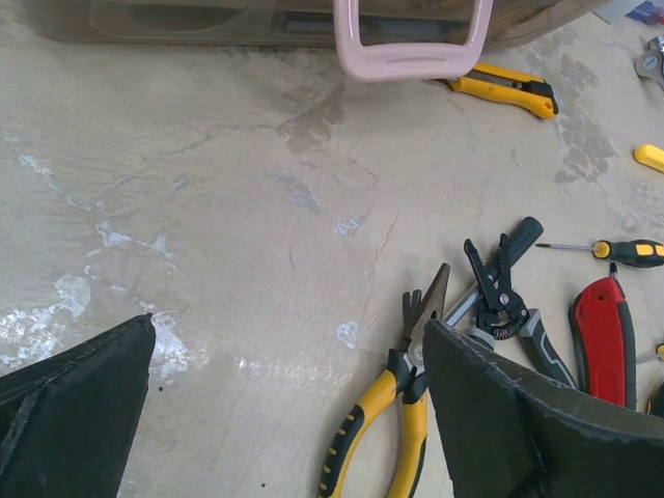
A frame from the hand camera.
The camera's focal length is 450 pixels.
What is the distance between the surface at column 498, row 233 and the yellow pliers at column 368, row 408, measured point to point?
18.8 cm
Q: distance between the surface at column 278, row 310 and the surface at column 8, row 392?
18.1 cm
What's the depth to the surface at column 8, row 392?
8.0 cm
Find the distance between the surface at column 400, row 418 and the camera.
27.9 cm
